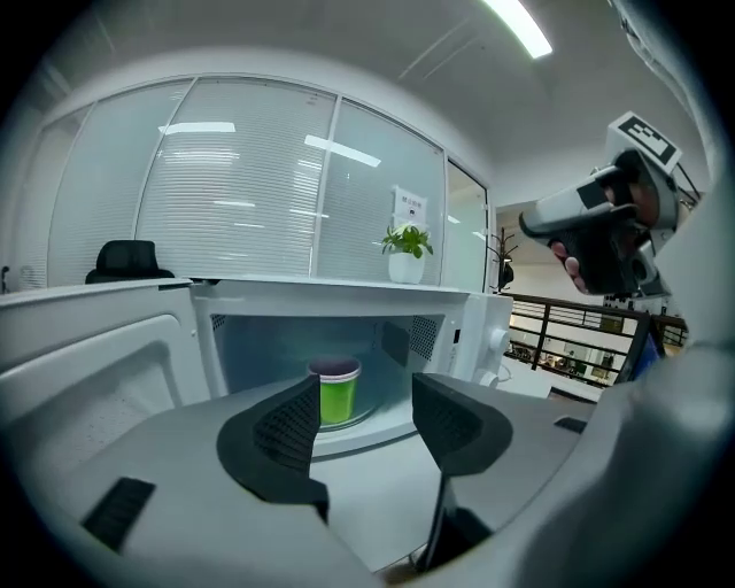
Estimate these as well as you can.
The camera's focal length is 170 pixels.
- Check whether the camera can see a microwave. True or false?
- True.
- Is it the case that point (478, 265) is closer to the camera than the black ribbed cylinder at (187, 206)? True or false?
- I can't answer that: there isn't a black ribbed cylinder in the photo.
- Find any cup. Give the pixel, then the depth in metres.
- (339, 393), 0.210 metres
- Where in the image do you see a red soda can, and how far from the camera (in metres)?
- This photo doesn't show any red soda can.
